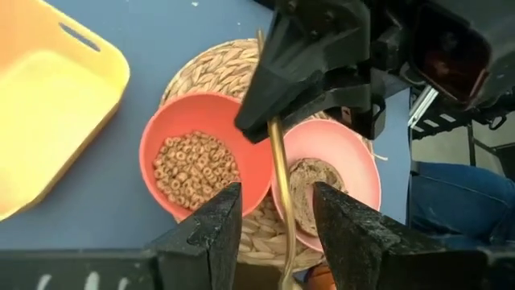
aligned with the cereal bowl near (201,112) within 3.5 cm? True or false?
false
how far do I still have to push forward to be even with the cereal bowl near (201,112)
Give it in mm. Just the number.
223
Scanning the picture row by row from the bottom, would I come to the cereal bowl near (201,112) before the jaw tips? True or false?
false
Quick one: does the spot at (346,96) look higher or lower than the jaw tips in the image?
higher
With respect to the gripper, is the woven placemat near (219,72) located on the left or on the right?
left
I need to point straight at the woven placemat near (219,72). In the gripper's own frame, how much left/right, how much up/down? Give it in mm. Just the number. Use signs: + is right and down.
[-73, -28]
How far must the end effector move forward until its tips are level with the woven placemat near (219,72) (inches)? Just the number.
12.4
